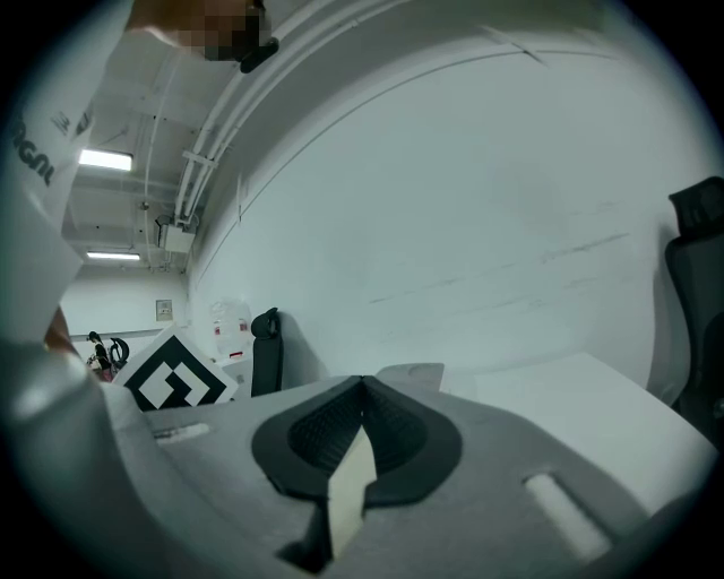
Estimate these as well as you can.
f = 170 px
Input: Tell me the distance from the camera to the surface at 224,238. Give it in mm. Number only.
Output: 1603
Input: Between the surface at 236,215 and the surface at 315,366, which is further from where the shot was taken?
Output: surface at 236,215
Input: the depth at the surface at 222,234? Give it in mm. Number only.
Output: 1664
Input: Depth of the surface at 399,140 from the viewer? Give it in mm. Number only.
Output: 598
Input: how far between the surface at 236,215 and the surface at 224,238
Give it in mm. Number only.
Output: 407
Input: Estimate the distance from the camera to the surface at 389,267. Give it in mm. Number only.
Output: 632
